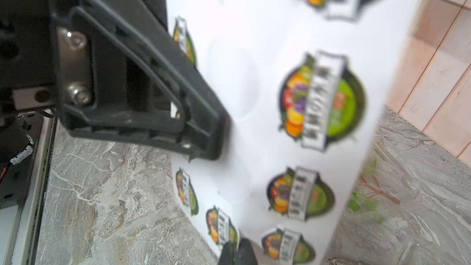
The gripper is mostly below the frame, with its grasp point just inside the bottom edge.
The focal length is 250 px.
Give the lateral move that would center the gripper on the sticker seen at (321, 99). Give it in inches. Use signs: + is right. +0.8
